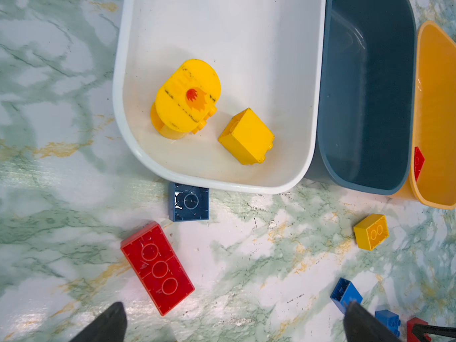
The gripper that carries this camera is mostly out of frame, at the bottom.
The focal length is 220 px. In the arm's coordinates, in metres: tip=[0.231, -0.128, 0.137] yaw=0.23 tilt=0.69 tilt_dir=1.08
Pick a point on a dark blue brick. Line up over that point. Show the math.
Dark blue brick: pixel (189, 206)
Where the gripper would land: (169, 255)
Offset right in the image ≈ 0.018 m
Offset up in the image ≈ 0.038 m
Image right, in the arm's axes = (cos(yaw), sin(yaw)) = (cos(0.23), sin(0.23)) = (0.974, 0.228)
Image up, in the arm's axes = (-sin(yaw), cos(yaw)) = (-0.228, 0.974)
Move = offset right * image right + offset up * image up = 0.018 * (0.974, 0.228) + 0.038 * (-0.228, 0.974) = (0.009, 0.041) m
Target = tip + move = (0.231, -0.128) + (0.009, 0.041) = (0.240, -0.087) m
Distance to move = sqrt(0.009^2 + 0.041^2) = 0.042 m
Lined up before moving (within 0.02 m)? 0.042 >= 0.02, so no
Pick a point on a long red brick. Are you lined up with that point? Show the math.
Long red brick: pixel (157, 268)
Where the gripper would land: (169, 255)
Offset right in the image ≈ -0.009 m
Offset up in the image ≈ -0.009 m
Image right, in the arm's axes = (cos(yaw), sin(yaw)) = (cos(0.23), sin(0.23)) = (0.974, 0.228)
Image up, in the arm's axes = (-sin(yaw), cos(yaw)) = (-0.228, 0.974)
Move = offset right * image right + offset up * image up = -0.009 * (0.974, 0.228) + (-0.009) * (-0.228, 0.974) = (-0.007, -0.011) m
Target = tip + move = (0.231, -0.128) + (-0.007, -0.011) = (0.224, -0.139) m
Distance to move = sqrt((-0.007)^2 + (-0.011)^2) = 0.013 m
Lined up (within 0.02 m)? 0.013 < 0.02, so yes
